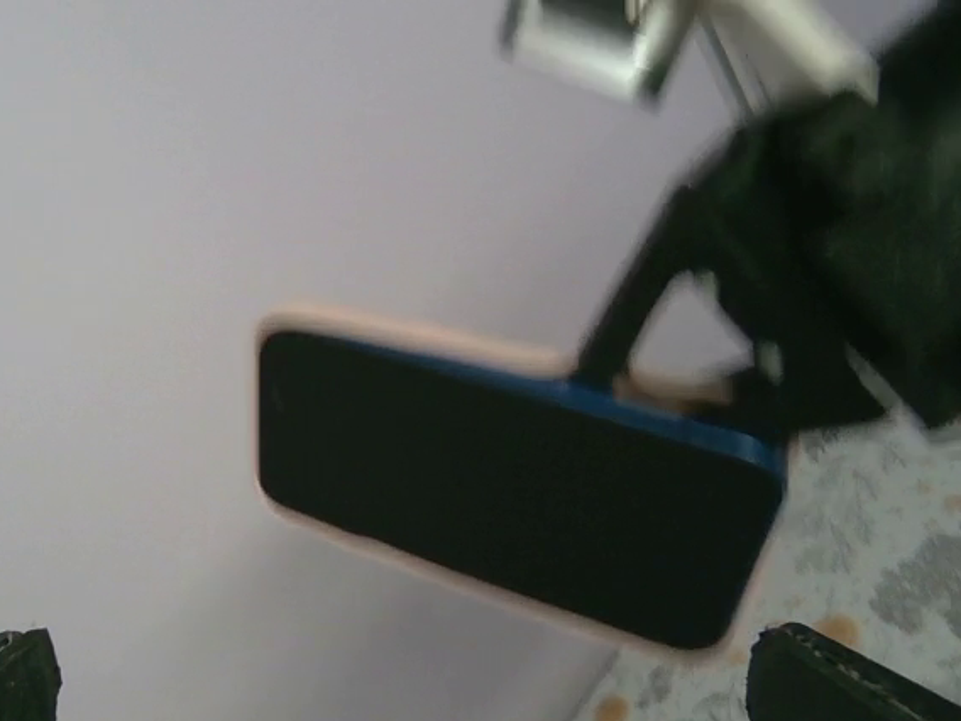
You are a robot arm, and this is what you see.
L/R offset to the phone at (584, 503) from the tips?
right by 0.049 m
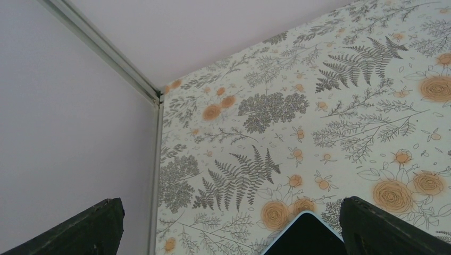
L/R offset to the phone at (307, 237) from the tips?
right by 0.096 m
